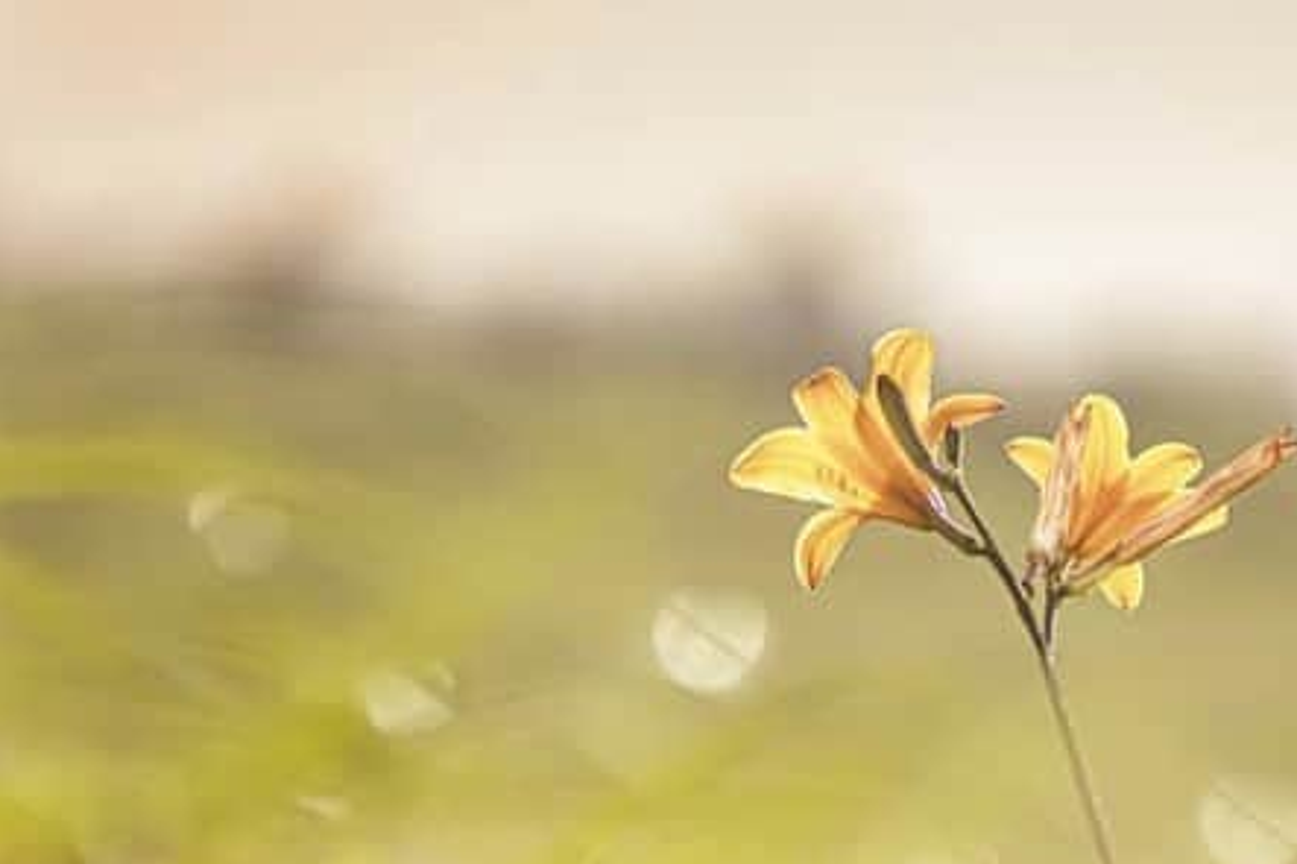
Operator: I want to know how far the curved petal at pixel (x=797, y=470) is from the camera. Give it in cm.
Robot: Approx. 126.5 centimeters
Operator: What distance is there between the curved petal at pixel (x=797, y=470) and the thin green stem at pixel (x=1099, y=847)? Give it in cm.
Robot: Approx. 15.9 centimeters
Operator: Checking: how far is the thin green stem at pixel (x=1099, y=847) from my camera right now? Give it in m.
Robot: Approx. 1.287 meters
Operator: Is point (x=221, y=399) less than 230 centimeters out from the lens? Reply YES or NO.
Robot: YES
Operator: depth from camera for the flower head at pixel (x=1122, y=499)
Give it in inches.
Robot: Approx. 49.7 inches
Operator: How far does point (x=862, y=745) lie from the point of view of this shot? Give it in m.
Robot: Approx. 1.296 meters
